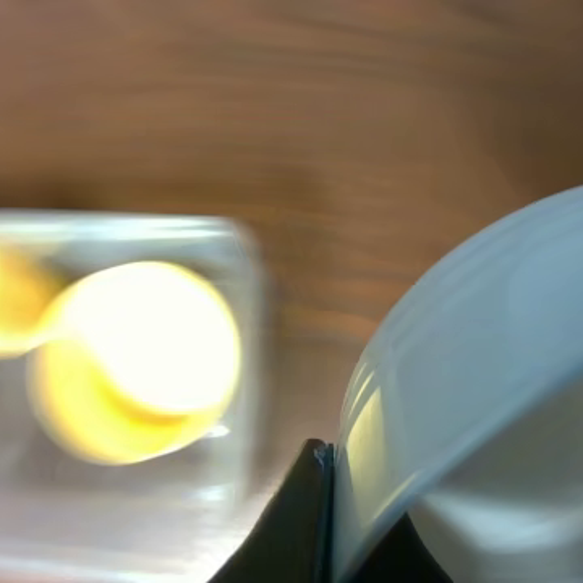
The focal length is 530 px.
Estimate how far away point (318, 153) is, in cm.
37.9
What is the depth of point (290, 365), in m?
0.360
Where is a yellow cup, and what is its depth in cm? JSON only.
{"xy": [136, 358], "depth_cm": 33.1}
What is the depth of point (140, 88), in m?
0.405
